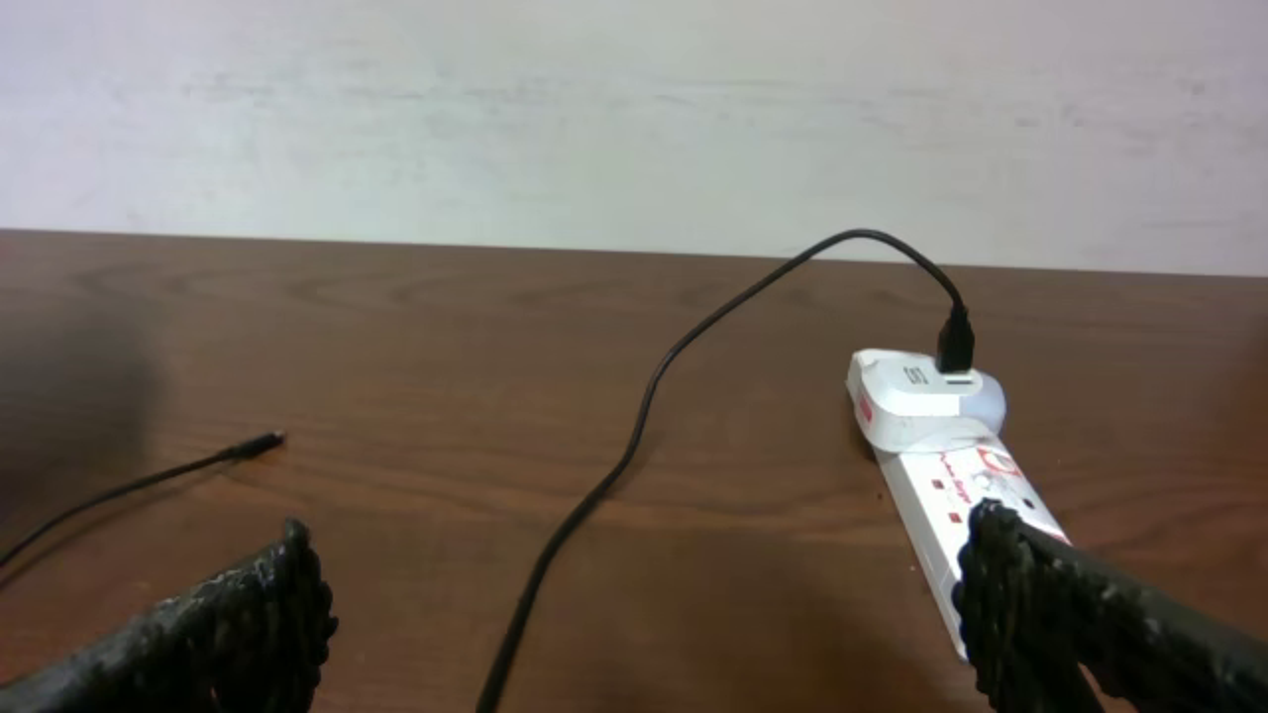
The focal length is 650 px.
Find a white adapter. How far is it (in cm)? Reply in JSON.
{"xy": [926, 412], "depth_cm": 32.2}
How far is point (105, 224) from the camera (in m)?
0.644
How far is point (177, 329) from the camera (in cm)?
49.0
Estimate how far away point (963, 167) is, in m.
0.564
